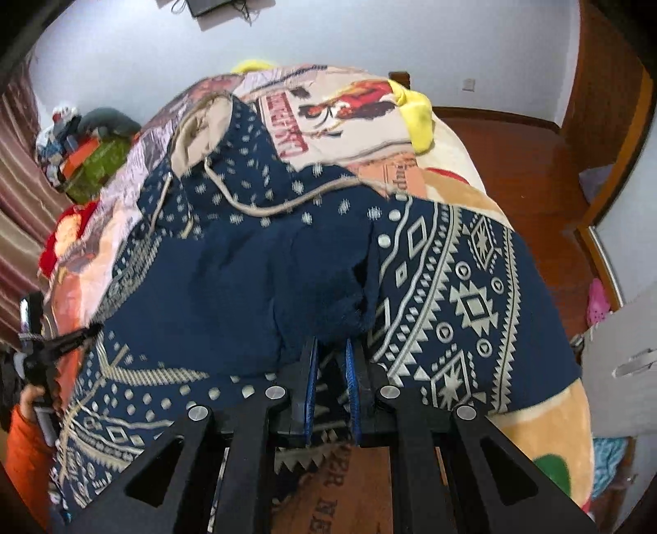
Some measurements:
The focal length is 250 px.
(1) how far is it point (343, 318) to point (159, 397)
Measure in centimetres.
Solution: 14.7 cm
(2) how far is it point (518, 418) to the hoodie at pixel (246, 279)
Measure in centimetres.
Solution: 19.9 cm
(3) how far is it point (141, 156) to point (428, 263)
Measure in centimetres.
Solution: 72.9 cm
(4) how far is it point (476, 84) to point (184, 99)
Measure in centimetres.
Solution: 158.4 cm
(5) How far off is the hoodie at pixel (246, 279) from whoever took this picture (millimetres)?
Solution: 162 mm
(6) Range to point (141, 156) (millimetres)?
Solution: 478 mm
